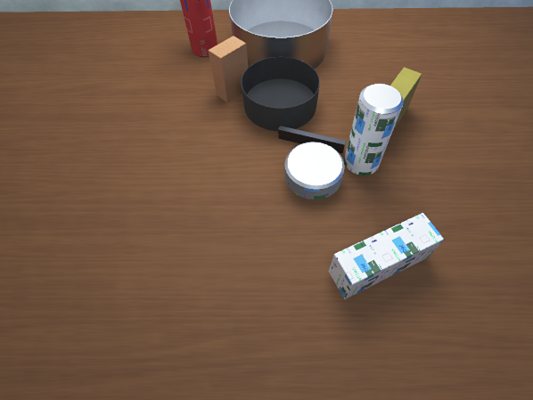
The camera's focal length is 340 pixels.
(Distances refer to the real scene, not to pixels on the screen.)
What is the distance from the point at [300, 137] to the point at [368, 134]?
About 129 millimeters.
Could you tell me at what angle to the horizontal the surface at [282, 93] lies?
About 0°.
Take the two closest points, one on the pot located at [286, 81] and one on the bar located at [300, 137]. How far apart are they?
About 7 millimeters.
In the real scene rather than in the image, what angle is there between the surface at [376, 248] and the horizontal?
About 0°.
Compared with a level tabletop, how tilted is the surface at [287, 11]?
About 87°.
